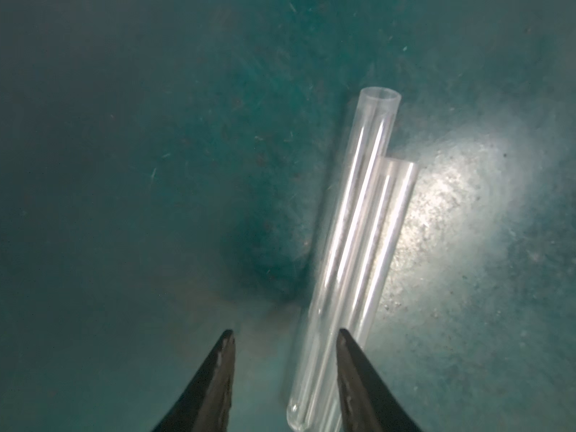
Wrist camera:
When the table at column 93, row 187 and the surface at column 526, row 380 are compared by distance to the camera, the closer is the table at column 93, row 187.
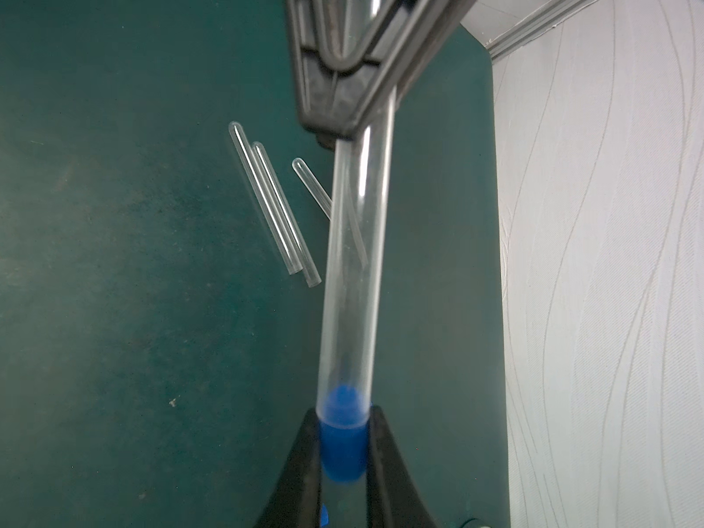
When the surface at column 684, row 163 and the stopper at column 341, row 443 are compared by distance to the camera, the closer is the stopper at column 341, row 443.
